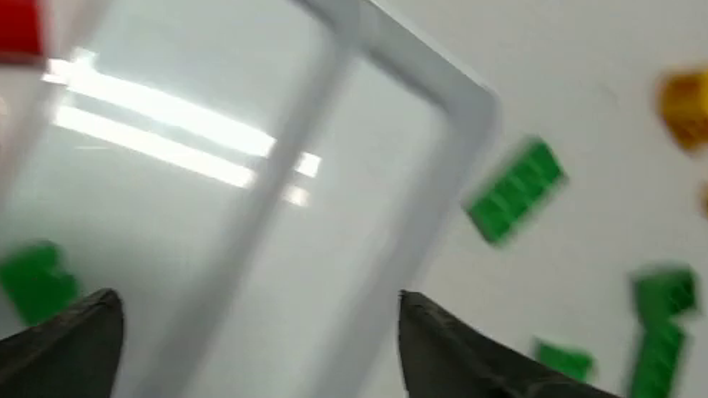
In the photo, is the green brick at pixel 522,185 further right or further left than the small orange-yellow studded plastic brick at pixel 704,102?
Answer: left
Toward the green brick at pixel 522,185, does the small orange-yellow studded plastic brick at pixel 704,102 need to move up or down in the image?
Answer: down
